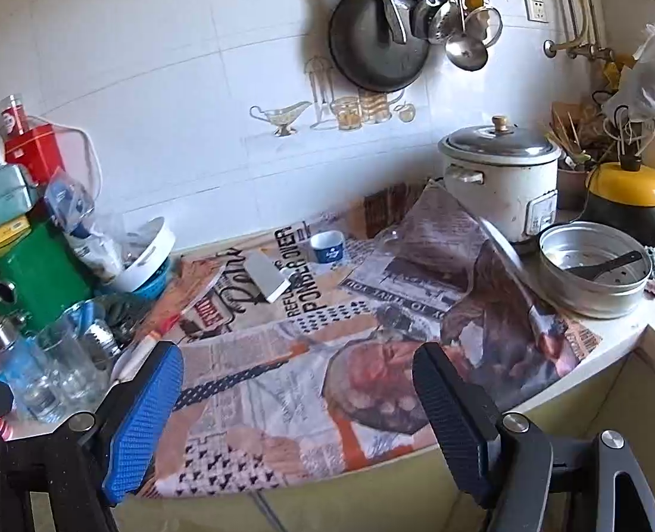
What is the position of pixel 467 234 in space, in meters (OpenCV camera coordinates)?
(0.251, -0.055, 0.620)

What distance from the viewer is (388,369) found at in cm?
47.7

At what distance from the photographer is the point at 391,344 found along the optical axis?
1.691 ft

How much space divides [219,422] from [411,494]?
1.140 ft

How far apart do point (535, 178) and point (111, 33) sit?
0.866 meters

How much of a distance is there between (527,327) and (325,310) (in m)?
0.328

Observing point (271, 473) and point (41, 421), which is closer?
point (271, 473)

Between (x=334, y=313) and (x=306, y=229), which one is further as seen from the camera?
(x=306, y=229)

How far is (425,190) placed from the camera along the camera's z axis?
721mm

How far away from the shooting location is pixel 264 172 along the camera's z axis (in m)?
0.766

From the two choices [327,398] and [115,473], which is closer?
[115,473]

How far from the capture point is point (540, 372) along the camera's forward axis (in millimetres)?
409

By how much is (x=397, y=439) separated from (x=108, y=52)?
2.793 ft

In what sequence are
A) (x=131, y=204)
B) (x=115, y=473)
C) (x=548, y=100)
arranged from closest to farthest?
1. (x=115, y=473)
2. (x=131, y=204)
3. (x=548, y=100)

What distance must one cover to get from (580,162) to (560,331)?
0.476 metres

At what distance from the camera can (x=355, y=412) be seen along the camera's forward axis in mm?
423

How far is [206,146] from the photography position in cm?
71.1

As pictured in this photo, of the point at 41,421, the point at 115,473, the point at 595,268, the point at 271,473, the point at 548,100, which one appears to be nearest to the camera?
the point at 115,473

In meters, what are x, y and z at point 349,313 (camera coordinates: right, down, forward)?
(0.037, 0.077, 0.595)

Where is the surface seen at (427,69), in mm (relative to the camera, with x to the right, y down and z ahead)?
(235, -438, 722)

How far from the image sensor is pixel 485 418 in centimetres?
7.8

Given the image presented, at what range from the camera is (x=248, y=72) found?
65.8 cm

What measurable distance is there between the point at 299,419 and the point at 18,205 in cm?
61.2
